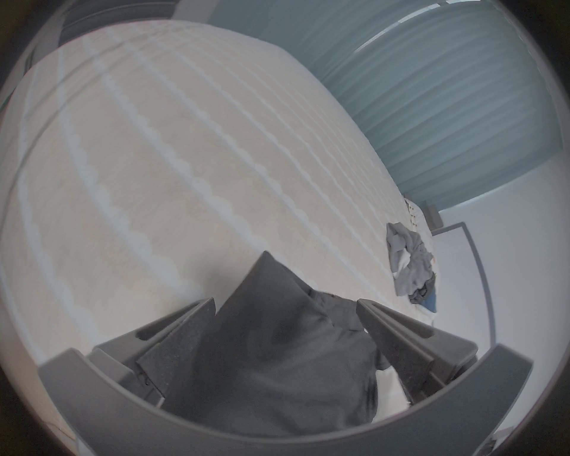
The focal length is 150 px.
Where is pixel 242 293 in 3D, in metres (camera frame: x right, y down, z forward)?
(-0.036, 0.057, 0.126)

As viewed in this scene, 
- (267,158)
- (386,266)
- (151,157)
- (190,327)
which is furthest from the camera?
(386,266)

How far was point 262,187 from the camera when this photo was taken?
19.0 centimetres

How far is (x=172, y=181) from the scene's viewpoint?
12.5 cm

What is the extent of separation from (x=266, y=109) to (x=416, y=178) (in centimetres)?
160.3

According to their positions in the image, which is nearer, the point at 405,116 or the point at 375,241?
the point at 375,241

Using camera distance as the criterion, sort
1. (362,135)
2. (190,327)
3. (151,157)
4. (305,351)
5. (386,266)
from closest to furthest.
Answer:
(190,327)
(151,157)
(305,351)
(386,266)
(362,135)

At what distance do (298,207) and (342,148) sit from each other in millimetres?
346

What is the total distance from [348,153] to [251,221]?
441mm

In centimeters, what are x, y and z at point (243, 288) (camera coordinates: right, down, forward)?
(-3.5, 5.3, 12.8)

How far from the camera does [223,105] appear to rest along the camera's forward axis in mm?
190

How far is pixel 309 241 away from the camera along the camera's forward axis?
0.692 feet

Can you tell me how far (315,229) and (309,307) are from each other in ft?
0.363

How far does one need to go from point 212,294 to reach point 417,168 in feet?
5.699

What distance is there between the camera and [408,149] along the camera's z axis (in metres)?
1.037

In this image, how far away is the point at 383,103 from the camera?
35.42 inches

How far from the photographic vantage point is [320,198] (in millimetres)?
261

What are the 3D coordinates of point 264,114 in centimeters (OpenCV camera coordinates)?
(-3.7, -21.1, 24.4)

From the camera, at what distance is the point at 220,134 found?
17.4 centimetres

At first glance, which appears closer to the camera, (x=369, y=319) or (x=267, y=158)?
(x=369, y=319)

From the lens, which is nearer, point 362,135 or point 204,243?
point 204,243

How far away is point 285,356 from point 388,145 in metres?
1.609

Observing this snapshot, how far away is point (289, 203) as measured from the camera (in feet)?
0.687
